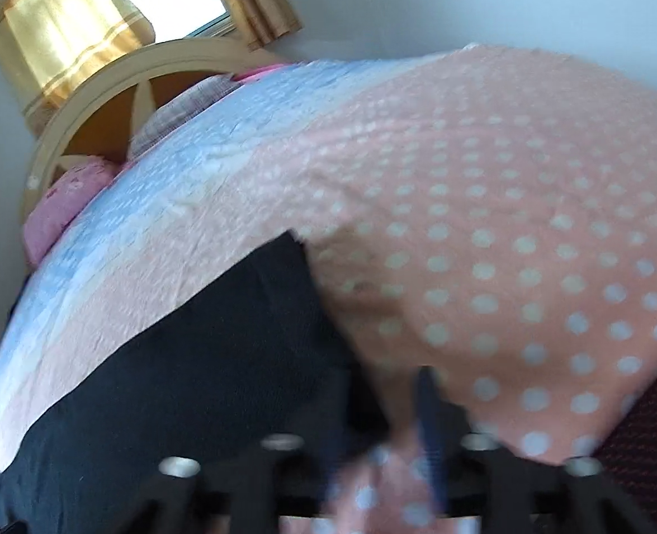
- How do the pants near (x=178, y=378) and the surface at (x=459, y=114) compare, which is closer to the camera?
A. the surface at (x=459, y=114) B. the pants near (x=178, y=378)
- B
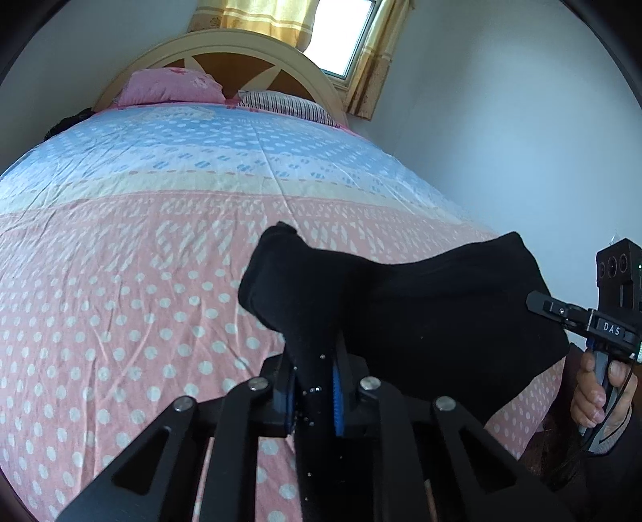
- How do the surface at (x=270, y=118) and the dotted pink-and-blue bedspread near (x=141, y=241) compare, which is closer to the camera?
A. the surface at (x=270, y=118) B. the dotted pink-and-blue bedspread near (x=141, y=241)
- B
